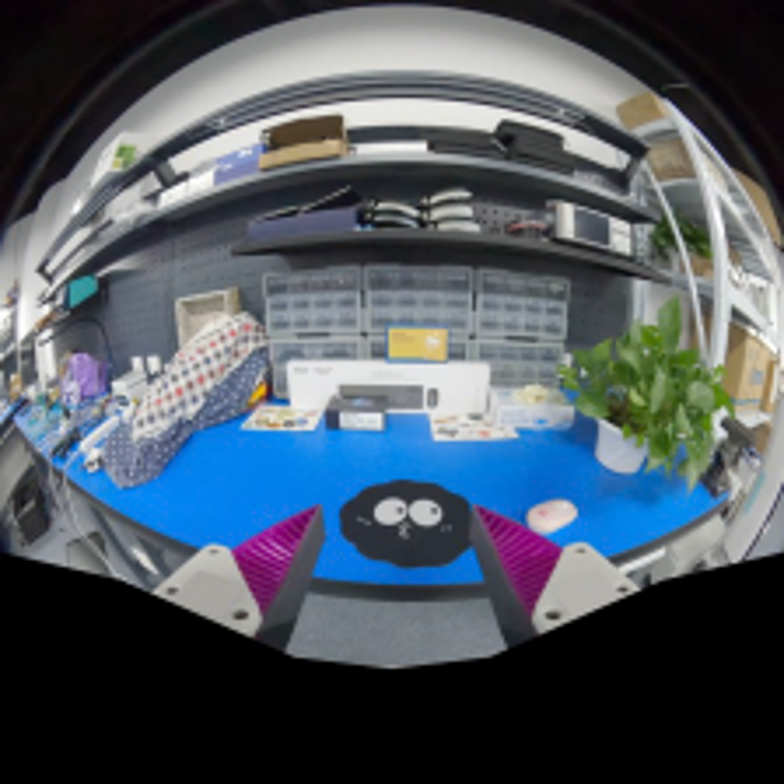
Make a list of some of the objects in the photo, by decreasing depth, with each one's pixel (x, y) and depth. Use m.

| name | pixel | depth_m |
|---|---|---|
| clear plastic container | [281, 351] | 0.849 |
| clear plastic container | [512, 365] | 0.826 |
| clear plastic container | [299, 302] | 0.801 |
| clear plastic container | [397, 295] | 0.773 |
| patterned fabric cloth | [222, 344] | 0.767 |
| clear plastic container | [509, 302] | 0.760 |
| sticker sheet | [460, 425] | 0.756 |
| yellow box | [404, 341] | 0.749 |
| small black box | [362, 411] | 0.726 |
| pink computer mouse | [554, 516] | 0.399 |

